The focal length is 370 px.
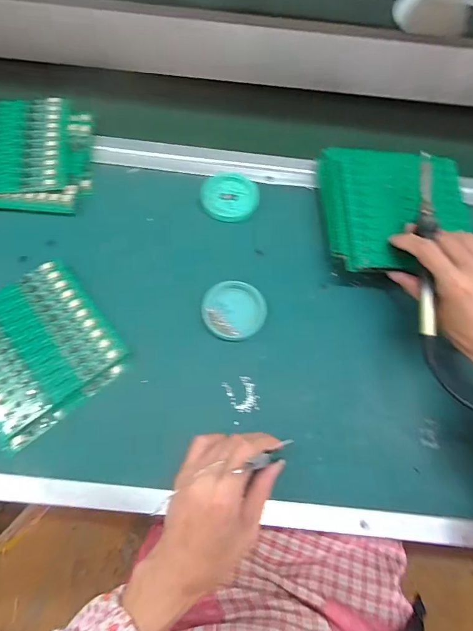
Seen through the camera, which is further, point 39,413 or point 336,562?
point 336,562

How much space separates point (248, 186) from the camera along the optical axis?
0.46 m

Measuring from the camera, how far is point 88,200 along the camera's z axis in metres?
0.46

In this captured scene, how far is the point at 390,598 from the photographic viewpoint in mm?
443

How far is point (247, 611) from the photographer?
412 mm

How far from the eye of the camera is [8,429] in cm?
33.4

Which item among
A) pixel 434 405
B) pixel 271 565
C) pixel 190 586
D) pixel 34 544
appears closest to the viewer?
pixel 190 586

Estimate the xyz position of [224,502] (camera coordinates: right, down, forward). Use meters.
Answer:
(-0.009, 0.136, 0.273)

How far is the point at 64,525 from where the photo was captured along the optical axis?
3.064 feet

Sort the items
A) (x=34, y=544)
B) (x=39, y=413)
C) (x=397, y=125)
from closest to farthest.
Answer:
1. (x=39, y=413)
2. (x=397, y=125)
3. (x=34, y=544)

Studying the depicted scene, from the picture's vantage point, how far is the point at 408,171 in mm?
414

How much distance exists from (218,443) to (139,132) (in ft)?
1.85

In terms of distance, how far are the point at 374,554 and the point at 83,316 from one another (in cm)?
45.2

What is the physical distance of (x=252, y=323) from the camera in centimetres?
39.5

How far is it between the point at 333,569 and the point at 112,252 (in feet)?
1.57

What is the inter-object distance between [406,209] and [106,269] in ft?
1.20

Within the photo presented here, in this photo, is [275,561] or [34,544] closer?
[275,561]

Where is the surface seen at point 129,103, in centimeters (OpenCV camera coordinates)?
(-18.3, -36.5, 62.9)

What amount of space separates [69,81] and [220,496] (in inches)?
25.88

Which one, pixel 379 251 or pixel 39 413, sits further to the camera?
pixel 379 251

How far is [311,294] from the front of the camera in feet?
1.39

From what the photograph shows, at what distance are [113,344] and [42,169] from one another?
0.23m

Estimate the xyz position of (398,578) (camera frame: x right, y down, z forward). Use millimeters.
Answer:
(198, 321, 460)
